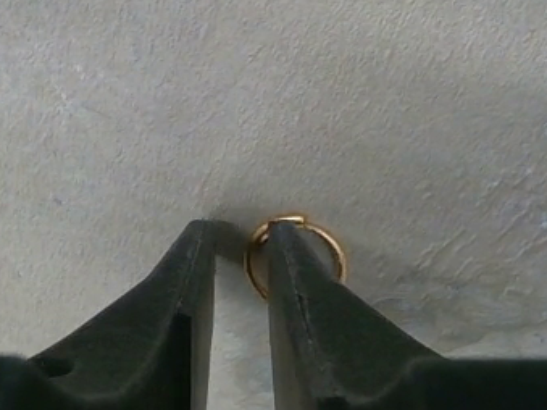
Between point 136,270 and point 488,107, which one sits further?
point 136,270

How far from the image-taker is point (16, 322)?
0.168 meters

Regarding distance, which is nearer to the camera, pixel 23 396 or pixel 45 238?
pixel 23 396

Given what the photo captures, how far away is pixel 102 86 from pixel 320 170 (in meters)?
0.048

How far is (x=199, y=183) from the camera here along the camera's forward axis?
0.149m

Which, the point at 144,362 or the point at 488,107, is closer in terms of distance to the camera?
the point at 144,362

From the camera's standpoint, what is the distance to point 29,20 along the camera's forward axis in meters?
0.135

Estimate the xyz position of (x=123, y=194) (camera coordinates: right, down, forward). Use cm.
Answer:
(-3.3, -0.2, 15.1)

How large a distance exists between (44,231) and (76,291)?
1.6 centimetres

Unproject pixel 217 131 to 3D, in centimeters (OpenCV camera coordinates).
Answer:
(-1.2, -1.5, 14.3)

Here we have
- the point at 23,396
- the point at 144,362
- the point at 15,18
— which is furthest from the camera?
the point at 15,18

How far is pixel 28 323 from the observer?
0.551 ft

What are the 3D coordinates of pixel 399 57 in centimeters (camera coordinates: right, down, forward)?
(2.4, -2.8, 13.4)

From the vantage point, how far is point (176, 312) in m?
0.094

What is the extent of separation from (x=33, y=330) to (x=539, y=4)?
0.133 m

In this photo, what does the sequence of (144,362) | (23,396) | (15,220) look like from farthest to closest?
(15,220) → (144,362) → (23,396)

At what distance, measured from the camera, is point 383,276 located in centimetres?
15.6

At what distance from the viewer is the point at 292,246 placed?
12.6 cm

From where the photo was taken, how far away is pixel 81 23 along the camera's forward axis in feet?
0.443

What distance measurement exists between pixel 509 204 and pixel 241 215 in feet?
0.183

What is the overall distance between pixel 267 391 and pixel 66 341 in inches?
3.69

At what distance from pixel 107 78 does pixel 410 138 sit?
0.062 meters

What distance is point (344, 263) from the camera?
0.508ft
